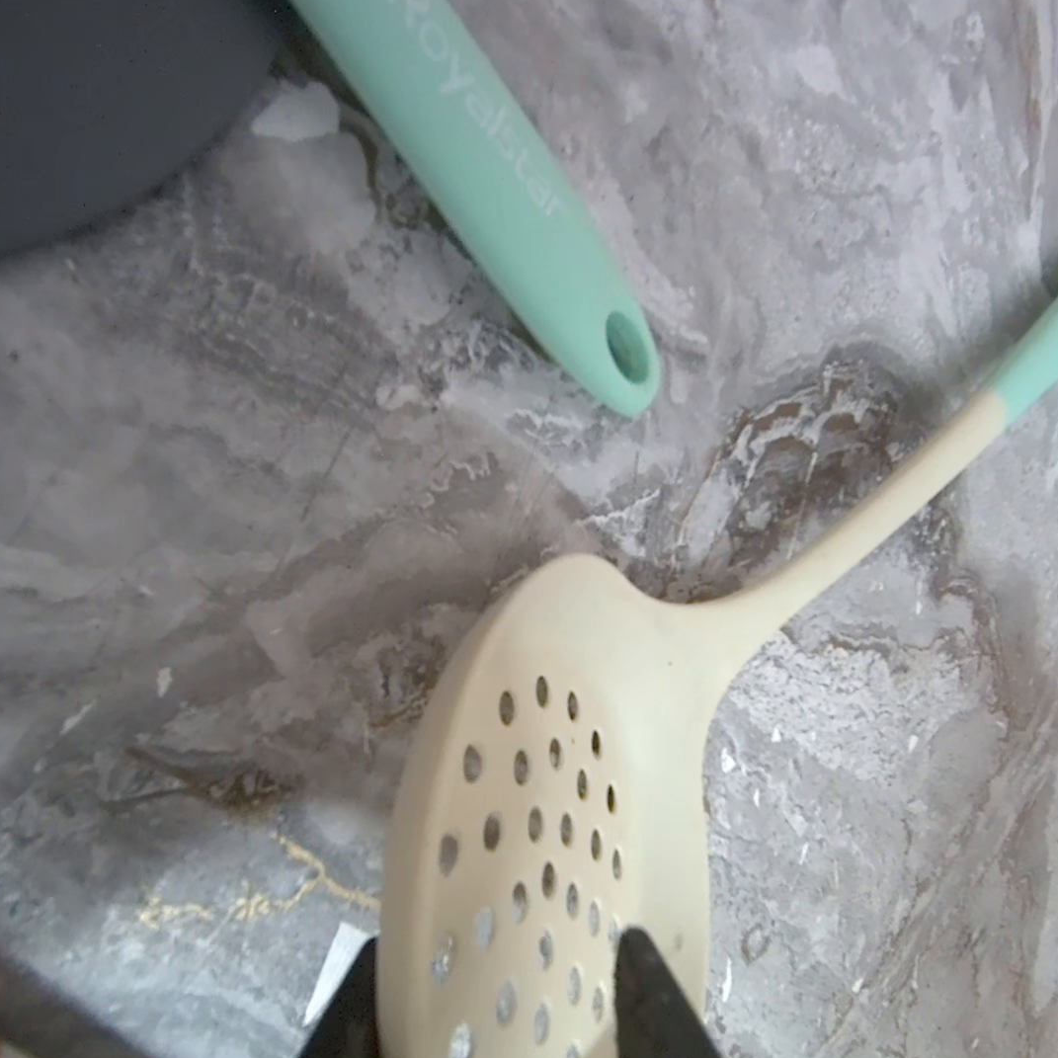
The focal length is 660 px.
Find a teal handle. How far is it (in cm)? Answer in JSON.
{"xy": [405, 51], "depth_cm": 8.4}
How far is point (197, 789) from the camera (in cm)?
10.3
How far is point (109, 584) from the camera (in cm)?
9.1
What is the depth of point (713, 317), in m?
0.138
